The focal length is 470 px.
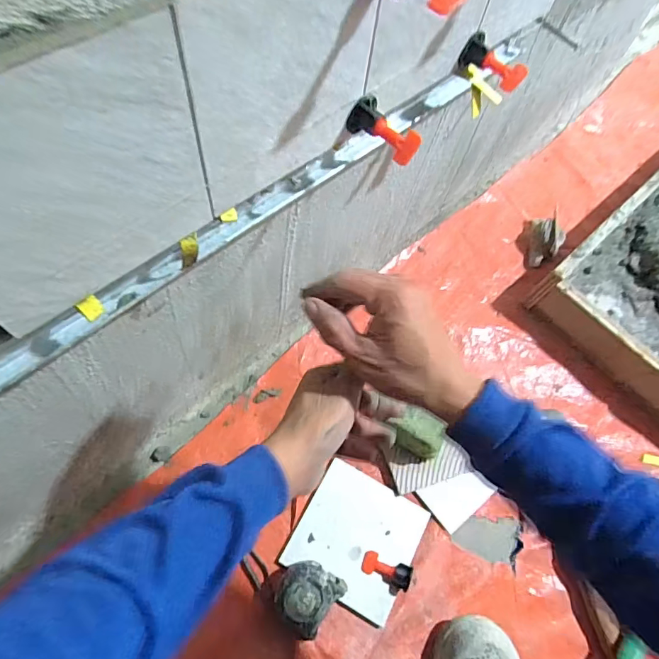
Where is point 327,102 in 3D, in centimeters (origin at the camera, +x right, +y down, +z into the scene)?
(-0.2, -16.4, 33.8)

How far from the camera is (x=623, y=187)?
3.104ft

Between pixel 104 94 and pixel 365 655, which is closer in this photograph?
pixel 104 94

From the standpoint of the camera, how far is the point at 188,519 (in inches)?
10.44

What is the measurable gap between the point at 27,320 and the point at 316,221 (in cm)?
31.6

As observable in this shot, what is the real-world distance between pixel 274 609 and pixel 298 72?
1.890 feet

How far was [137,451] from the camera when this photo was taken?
2.009 ft

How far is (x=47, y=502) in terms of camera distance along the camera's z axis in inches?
21.37

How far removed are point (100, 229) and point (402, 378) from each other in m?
0.210

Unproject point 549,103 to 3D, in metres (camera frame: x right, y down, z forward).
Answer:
(0.387, -0.398, 0.821)

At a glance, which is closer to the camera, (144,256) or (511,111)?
(144,256)

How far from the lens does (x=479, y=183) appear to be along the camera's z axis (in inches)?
34.19

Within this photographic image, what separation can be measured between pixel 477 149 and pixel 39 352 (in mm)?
659

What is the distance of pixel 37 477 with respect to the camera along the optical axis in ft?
1.618

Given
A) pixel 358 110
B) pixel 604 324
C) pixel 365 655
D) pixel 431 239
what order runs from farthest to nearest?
pixel 431 239
pixel 604 324
pixel 365 655
pixel 358 110

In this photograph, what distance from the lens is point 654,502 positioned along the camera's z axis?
10.99 inches

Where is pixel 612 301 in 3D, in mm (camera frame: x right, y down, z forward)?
(483, -48, 796)

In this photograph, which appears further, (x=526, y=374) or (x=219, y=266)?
(x=526, y=374)

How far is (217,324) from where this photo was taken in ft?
1.760

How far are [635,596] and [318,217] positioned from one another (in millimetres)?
420

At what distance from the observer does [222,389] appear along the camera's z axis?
683 mm

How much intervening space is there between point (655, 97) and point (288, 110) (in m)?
1.139

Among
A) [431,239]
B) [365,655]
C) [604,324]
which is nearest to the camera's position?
[365,655]
